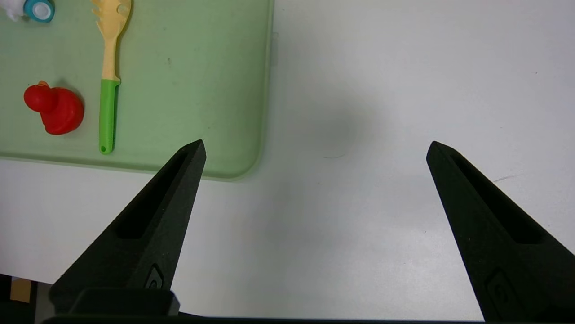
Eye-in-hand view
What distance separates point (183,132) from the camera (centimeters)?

29.1 centimeters

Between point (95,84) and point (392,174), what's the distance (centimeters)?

31.9 centimeters

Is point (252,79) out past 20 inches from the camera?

no

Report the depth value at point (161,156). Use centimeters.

29.6 centimeters

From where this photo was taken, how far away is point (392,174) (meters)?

0.252 meters

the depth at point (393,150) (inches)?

9.9 inches

